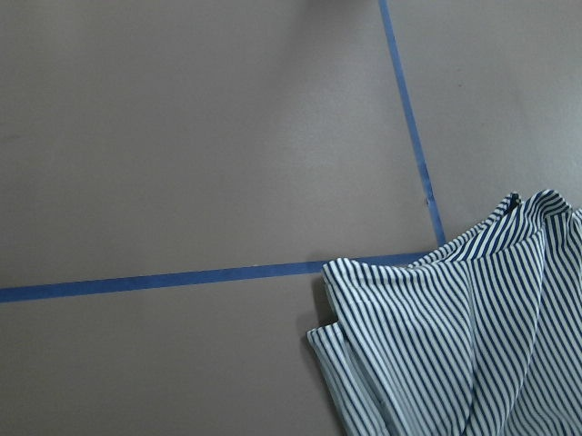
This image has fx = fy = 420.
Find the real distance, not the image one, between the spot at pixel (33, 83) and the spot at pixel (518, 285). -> approx. 17.6 inches
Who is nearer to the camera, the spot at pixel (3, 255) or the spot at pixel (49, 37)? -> the spot at pixel (3, 255)
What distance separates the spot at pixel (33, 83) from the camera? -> approx. 13.3 inches
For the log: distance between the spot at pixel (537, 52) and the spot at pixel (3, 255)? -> approx. 23.5 inches
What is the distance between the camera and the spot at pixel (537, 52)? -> approx. 20.3 inches
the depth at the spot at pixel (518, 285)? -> approx. 14.9 inches
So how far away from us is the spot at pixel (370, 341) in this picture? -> approx. 13.3 inches
